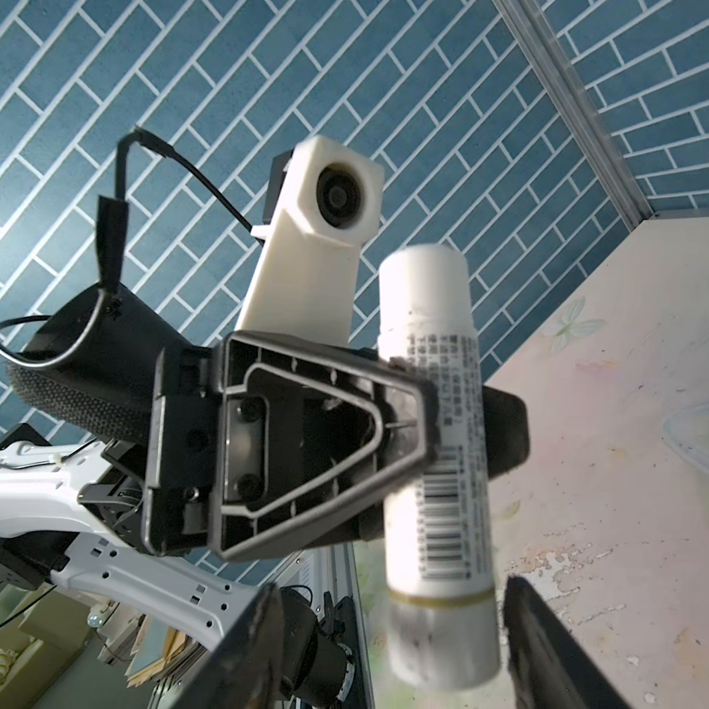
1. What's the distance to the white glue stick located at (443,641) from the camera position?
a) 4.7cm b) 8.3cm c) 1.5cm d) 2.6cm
b
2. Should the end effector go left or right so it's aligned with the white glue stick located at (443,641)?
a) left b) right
b
